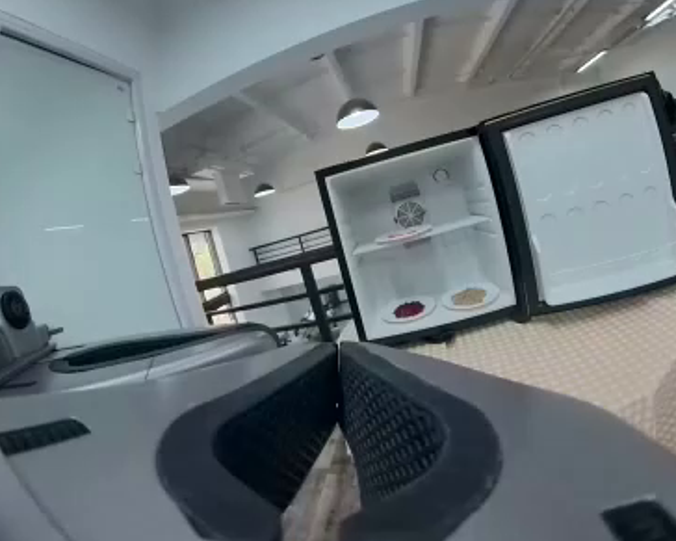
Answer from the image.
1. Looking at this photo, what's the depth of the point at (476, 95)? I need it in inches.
The point at (476, 95) sits 164.4 in from the camera.
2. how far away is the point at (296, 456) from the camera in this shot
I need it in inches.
The distance between the lens and the point at (296, 456) is 3.7 in.
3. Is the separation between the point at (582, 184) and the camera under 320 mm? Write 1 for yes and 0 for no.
0
